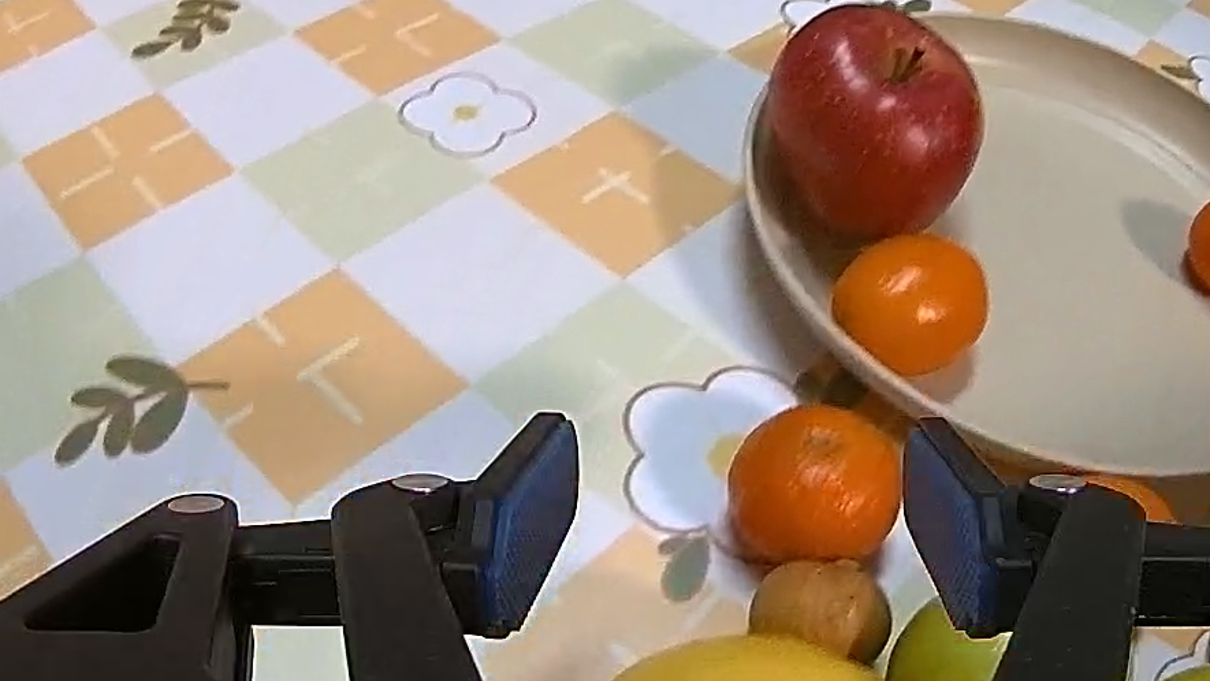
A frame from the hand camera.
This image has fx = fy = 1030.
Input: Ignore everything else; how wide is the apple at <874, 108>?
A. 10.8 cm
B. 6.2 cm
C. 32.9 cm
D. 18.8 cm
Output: B
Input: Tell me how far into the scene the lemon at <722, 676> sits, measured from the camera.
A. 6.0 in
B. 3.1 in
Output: A
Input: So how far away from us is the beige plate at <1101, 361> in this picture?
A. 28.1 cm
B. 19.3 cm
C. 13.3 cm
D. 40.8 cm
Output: A
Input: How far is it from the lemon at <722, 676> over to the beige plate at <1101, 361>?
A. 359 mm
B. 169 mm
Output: B
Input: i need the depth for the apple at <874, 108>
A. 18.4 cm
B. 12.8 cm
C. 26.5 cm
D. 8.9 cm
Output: C
